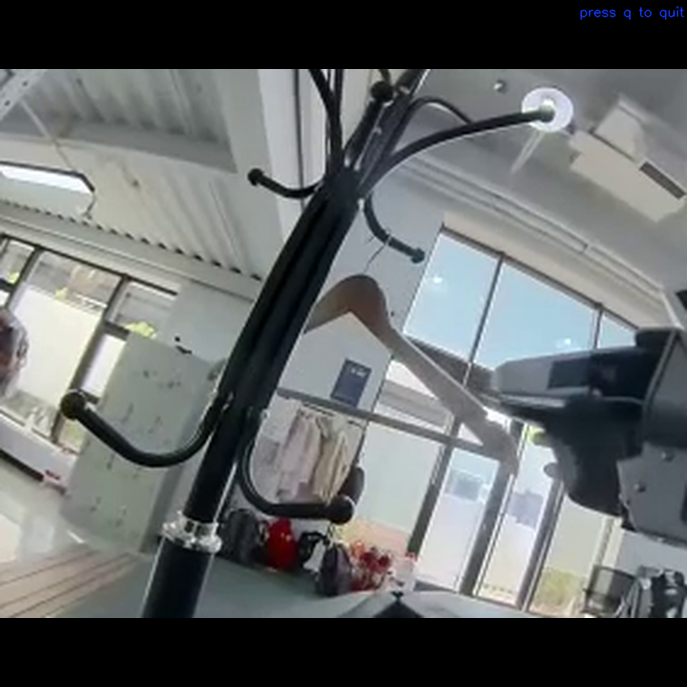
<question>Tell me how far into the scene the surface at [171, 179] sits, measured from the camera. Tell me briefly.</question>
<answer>Somewhere near 288cm.</answer>
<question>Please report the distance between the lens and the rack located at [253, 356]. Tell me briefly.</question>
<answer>I'd say 33cm.</answer>
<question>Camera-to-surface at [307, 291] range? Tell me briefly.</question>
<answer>Roughly 35cm.</answer>
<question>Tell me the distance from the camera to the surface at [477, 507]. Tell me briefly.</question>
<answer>Around 370cm.</answer>
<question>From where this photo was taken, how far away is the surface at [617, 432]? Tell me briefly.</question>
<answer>About 18cm from the camera.</answer>
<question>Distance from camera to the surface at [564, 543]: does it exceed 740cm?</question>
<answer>Nope</answer>
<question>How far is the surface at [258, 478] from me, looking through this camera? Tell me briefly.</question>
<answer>Maybe 328cm.</answer>
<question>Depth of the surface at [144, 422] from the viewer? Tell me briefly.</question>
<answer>That's 318cm.</answer>
